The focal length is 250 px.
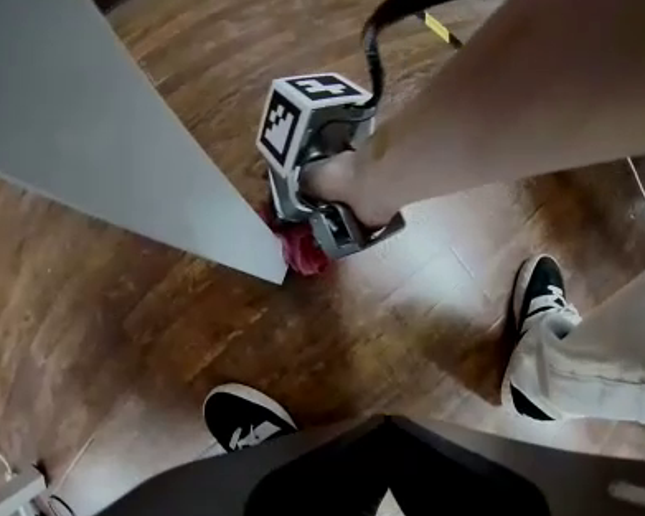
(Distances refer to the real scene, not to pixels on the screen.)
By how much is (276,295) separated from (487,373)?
0.390 metres

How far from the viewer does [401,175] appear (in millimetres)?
165

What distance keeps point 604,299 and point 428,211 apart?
50.2 centimetres

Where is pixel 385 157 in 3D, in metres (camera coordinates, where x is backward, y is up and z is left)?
(-0.169, 0.072, -0.041)

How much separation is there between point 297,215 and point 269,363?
0.818ft

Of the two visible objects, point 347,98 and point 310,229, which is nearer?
point 347,98

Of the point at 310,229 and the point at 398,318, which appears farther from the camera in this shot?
the point at 398,318

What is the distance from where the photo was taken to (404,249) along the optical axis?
1.284ft

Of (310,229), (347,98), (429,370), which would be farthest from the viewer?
(429,370)

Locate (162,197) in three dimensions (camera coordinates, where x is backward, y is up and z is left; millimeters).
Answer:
(-115, 30, 77)

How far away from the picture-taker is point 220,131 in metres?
0.446

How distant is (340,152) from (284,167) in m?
0.053

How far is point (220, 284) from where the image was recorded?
0.397m

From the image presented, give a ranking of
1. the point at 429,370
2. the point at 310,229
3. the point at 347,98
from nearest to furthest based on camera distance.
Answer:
the point at 347,98 → the point at 310,229 → the point at 429,370

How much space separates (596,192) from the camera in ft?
1.295

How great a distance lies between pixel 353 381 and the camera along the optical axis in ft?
1.177

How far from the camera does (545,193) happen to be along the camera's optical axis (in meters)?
0.399

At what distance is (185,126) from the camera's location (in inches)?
17.86

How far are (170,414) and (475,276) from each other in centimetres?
58.6

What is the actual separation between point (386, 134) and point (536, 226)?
0.438 metres

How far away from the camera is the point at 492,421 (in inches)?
12.84

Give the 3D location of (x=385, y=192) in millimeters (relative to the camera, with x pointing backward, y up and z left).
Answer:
(-186, 51, -46)

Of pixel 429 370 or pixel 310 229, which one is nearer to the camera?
pixel 310 229
